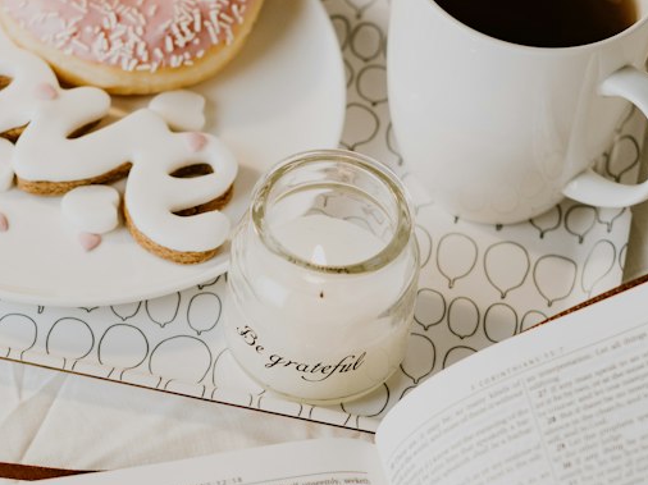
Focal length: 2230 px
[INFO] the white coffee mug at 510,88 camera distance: 683 millimetres.
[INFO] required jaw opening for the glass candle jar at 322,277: 58 millimetres.
